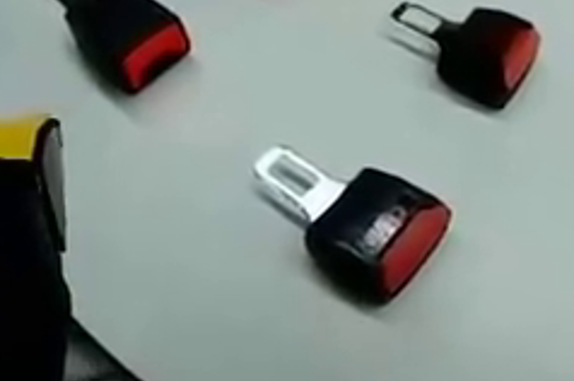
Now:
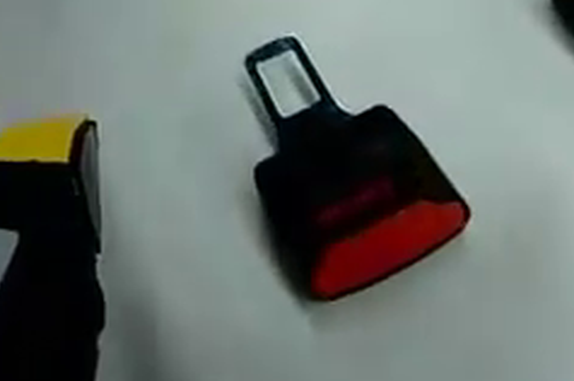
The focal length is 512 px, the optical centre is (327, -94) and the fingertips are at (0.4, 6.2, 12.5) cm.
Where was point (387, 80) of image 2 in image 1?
[355, 153]
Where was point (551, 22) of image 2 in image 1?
[442, 89]
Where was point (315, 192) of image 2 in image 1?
[354, 226]
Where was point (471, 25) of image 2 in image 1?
[391, 105]
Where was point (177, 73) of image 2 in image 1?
[199, 205]
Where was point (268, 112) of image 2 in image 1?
[287, 200]
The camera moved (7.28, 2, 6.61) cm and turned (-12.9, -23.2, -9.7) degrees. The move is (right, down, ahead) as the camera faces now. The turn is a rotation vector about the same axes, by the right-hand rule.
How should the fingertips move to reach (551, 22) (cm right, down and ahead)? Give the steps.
Match in image 1: (442, 89)
Lens distortion: too large to triangulate
Estimated depth ≈ 18.6 cm
Right of the camera ≈ 8.9 cm
Down from the camera ≈ 4.6 cm
From the fingertips = (right, down, depth) - fingertips = (8.9, 4.6, 18.6) - (0.4, 6.2, 12.5) = (8.5, -1.6, 6.1) cm
If I closed now, would that point be between the fingertips? no
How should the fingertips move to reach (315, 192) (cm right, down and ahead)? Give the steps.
Match in image 1: (354, 226)
Lens distortion: significant, but it mostly cancels in the depth
With the camera's turn undone = (354, 226) rotated by (12.9, 23.2, 9.7) degrees = (516, 119)
Parallax in x = 516 - 315 = 201 px
Pixels from centre = 516 - 327 = 189 px
Depth = (focal length · move right - pixels from centre · move ahead) / parallax = (512 · 7.28 - 189 · 6.61) / 201 = (3727.36 - 1249.29) / 201 = 2478.07 / 201 = 12.3 cm
Right of the camera ≈ -0.3 cm
Down from the camera ≈ 7.8 cm
From the fingertips = (right, down, depth) - fingertips = (-0.3, 7.8, 12.3) - (0.4, 6.2, 12.5) = (-0.7, 1.6, -0.2) cm
If I closed now, would that point be between the fingertips? maybe
